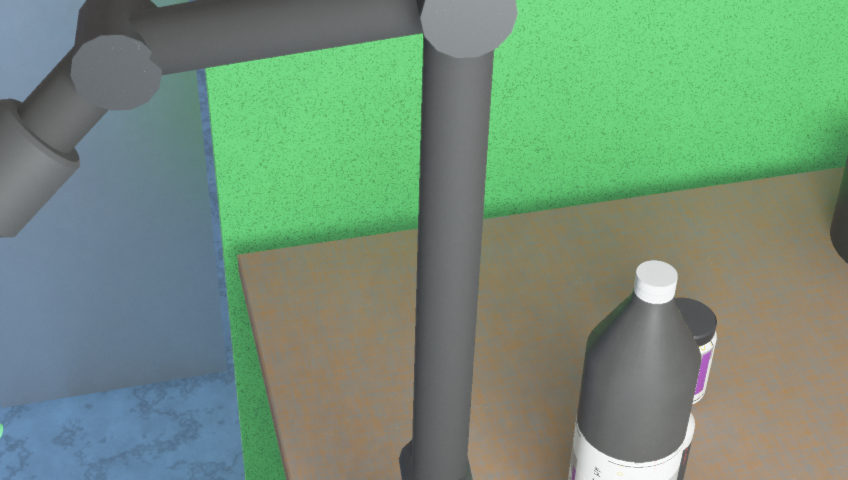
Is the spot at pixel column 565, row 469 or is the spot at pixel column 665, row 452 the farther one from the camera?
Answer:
The spot at pixel column 565, row 469
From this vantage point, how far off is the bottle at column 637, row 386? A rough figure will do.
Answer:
Roughly 1.0 m
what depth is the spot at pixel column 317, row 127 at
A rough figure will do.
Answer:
Roughly 1.4 m
